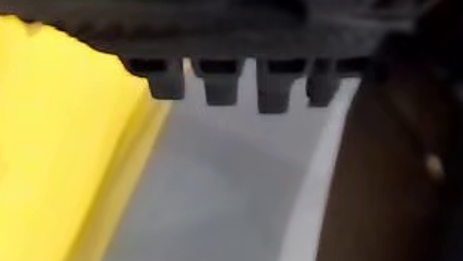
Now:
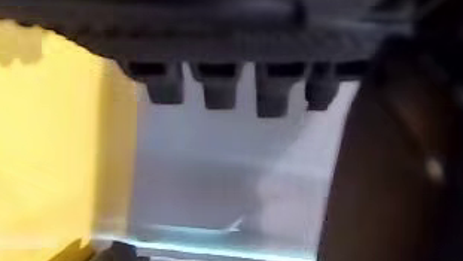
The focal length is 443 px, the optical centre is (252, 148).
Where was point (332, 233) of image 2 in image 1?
on the gripper
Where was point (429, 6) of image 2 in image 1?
on the gripper
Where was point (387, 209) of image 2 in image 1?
on the gripper
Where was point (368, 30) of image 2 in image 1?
on the gripper
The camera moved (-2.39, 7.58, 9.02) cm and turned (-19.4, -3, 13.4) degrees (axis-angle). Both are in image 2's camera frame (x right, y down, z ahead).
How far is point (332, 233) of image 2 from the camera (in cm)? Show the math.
Same point in image 1: it moves with the camera, so can't triangulate
Depth ~ 7.0 cm
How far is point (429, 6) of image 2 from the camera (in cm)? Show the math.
Same point in image 1: it moves with the camera, so can't triangulate
Depth ~ 5.8 cm
